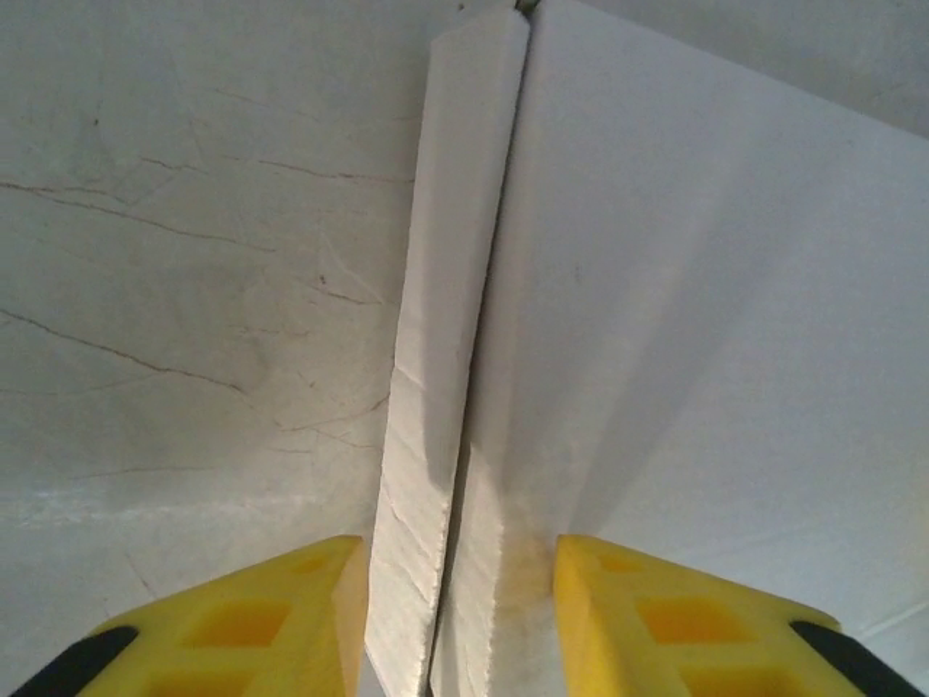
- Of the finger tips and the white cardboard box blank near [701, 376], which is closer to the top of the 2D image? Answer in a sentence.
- The white cardboard box blank near [701, 376] is nearer the top of the 2D image than the finger tips.
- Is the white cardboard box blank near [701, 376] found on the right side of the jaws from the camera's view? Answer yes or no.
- Yes.
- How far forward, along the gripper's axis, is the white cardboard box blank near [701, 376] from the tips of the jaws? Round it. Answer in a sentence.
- To be level with the white cardboard box blank near [701, 376], the gripper must still advance 4cm.
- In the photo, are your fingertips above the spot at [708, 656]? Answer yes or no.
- Yes.
